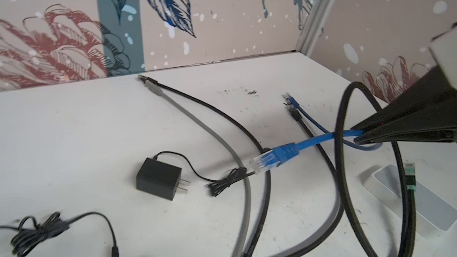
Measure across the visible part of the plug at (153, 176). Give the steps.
True size ≈ 5.2 cm
Endpoints: (138, 171), (178, 185)
Size in the image = √((178 − 138)² + (185 − 171)²) = 42 px
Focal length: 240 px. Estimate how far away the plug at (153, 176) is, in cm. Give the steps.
Distance from the camera = focal length × true size ÷ size in the image = 240 × 5.2 ÷ 42 = 29.7 cm
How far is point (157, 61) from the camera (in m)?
0.572
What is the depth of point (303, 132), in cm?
45.1
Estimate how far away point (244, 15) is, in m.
0.634
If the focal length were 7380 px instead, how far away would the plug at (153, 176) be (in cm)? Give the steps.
Distance from the camera = focal length × true size ÷ size in the image = 7380 × 5.2 ÷ 42 = 913.7 cm
